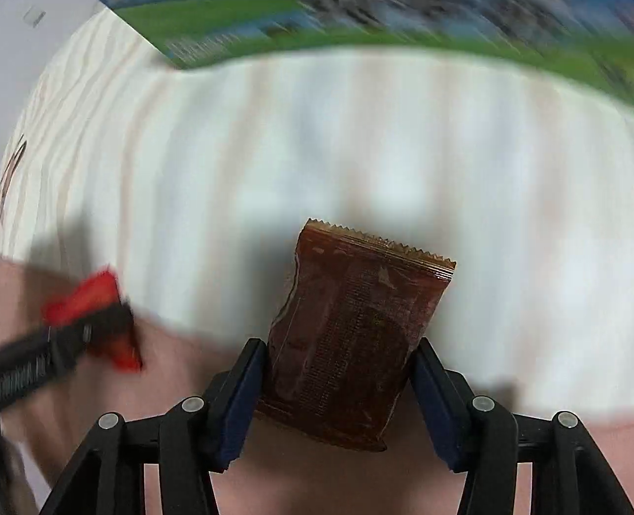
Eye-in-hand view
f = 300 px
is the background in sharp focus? No, the striped surface and the printed item at the top look blurry.
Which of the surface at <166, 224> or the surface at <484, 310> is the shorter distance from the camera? The surface at <484, 310>.
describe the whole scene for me A shiny brown packet with a crimped end sits between two black gripper fingers, over a pale striped surface and a pinkish-brown area. A small red item is by a black part with lettering on the left. A green and blue printed item runs along the top edge.
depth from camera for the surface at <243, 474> ~4.6 inches.
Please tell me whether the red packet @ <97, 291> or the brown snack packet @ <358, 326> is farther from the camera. The red packet.
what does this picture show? A wrist or gripper camera view of a small brown sealed packet between two dark gripper fingers, with a pale striped surface behind it.
